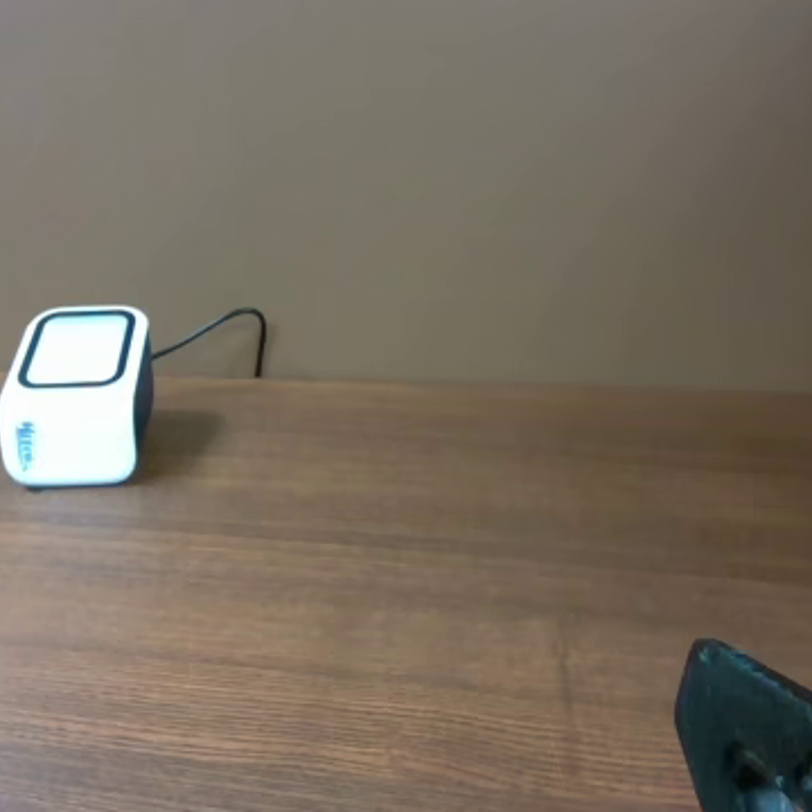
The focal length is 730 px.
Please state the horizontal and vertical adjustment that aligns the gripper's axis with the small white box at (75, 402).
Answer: 164 millimeters left, 124 millimeters down
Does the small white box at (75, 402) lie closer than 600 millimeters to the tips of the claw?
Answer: yep
